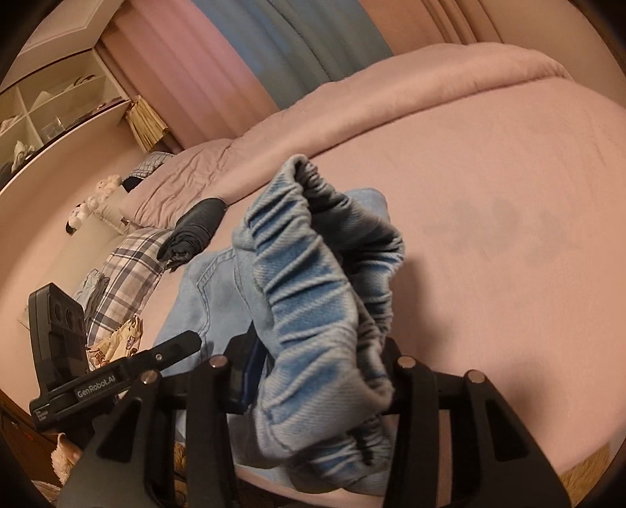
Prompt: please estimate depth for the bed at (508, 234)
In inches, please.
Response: The estimated depth of the bed at (508, 234) from the camera is 6.6 in.

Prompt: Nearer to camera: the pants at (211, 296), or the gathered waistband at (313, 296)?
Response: Of the two, the pants at (211, 296) and the gathered waistband at (313, 296), the one nearest the camera is the gathered waistband.

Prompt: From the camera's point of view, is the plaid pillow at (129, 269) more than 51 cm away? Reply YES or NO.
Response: YES

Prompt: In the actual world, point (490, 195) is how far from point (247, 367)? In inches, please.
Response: From point (490, 195) to point (247, 367) it is 10.9 in.

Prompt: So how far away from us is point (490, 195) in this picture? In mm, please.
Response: From the lens, point (490, 195) is about 208 mm away.

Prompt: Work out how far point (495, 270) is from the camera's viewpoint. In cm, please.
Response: Point (495, 270) has a depth from the camera of 15.9 cm.

